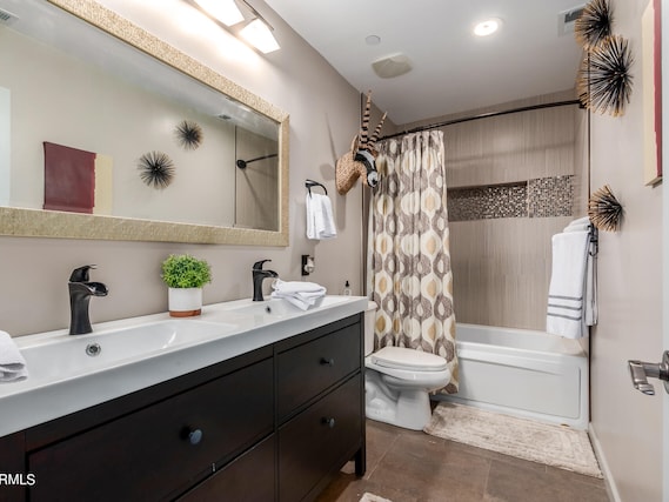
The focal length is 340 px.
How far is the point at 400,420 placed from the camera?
7.53ft

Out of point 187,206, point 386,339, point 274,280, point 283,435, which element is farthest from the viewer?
point 386,339

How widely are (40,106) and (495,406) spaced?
294cm

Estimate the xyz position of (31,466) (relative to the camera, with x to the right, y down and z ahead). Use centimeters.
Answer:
(-54, 38, 60)

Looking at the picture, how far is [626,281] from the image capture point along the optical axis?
1352 millimetres

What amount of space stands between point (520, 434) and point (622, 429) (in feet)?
2.81

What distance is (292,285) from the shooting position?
1578mm

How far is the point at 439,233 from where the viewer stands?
8.37ft

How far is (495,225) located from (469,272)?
0.49m

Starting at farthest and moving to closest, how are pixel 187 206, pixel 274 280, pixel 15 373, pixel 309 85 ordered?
1. pixel 309 85
2. pixel 274 280
3. pixel 187 206
4. pixel 15 373

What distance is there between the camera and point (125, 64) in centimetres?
124

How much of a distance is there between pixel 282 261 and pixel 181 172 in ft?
2.46

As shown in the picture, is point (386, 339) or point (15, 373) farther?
point (386, 339)

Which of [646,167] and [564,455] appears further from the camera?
[564,455]

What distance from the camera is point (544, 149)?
9.73 feet

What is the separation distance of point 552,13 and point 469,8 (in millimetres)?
475

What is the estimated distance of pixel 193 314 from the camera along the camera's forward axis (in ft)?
4.25

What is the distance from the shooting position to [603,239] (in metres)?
1.73

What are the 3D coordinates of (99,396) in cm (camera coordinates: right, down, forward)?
(-47, 29, 68)

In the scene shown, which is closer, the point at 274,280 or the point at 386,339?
the point at 274,280

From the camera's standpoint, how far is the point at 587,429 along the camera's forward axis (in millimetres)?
2211

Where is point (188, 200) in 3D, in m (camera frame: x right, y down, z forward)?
(-0.62, -0.22, 1.45)

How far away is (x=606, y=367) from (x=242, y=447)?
70.4 inches
